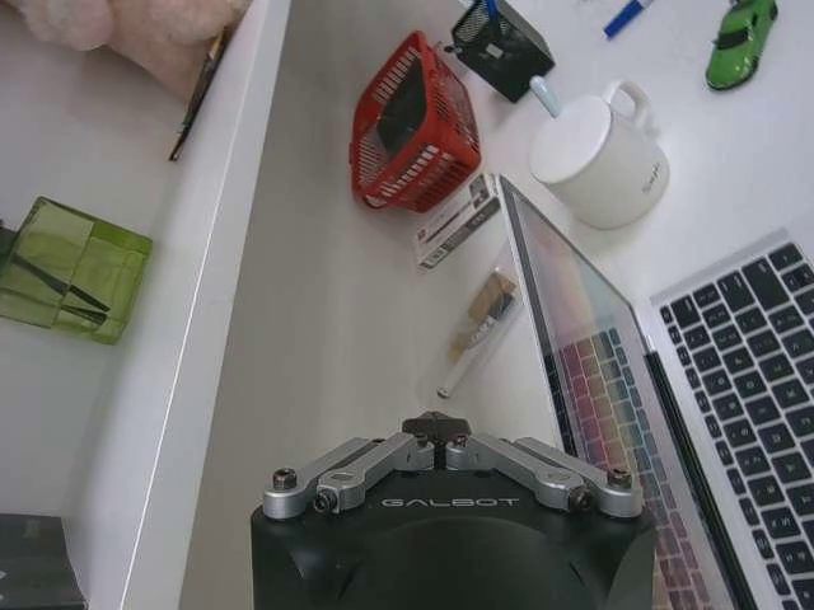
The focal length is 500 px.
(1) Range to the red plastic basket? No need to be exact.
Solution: ~59 centimeters
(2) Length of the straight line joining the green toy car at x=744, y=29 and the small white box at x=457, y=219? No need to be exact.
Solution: ~32 centimeters
